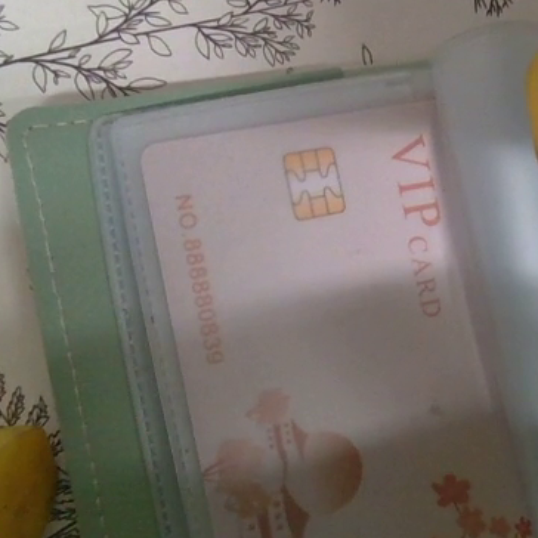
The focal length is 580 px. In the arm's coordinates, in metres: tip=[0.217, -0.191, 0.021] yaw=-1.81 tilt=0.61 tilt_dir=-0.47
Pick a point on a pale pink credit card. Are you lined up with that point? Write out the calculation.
Pale pink credit card: at (353, 436)
Spot straight below the gripper: (338, 448)
Gap right in the image ≈ 0.003 m
Gap up in the image ≈ 0.002 m
Image right, in the arm's axes = (cos(yaw), sin(yaw)) = (cos(-1.81), sin(-1.81)) = (-0.237, -0.972)
Image up, in the arm's axes = (-sin(yaw), cos(yaw)) = (0.972, -0.237)
Move = gap right × image right + gap up × image up = 0.003 × (-0.237, -0.972) + 0.002 × (0.972, -0.237) = (0.001, -0.003) m
New position = tip + move = (0.217, -0.191) + (0.001, -0.003) = (0.218, -0.194) m
Distance to move = √(0.001² + (-0.003)²) = 0.003 m
Lined up (within 0.02 m)? 0.003 < 0.02, so yes
